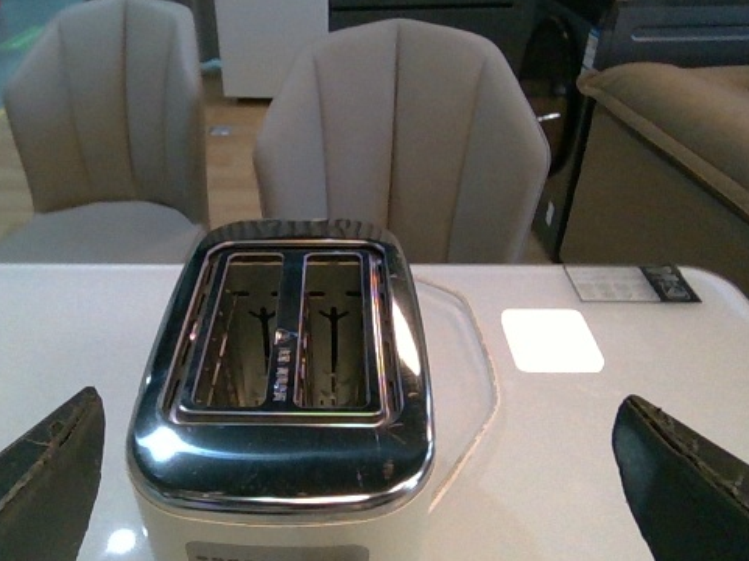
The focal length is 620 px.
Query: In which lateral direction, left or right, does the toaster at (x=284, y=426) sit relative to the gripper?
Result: For alignment with the toaster at (x=284, y=426), the direction of travel is left.
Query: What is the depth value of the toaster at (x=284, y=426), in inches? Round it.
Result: The range from the camera to the toaster at (x=284, y=426) is 12 in.
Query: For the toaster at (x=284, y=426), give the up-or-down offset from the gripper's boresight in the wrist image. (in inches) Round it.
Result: Aligning the fingers with the toaster at (x=284, y=426), as seen in the wrist camera, takes a vertical move of 6 in down.
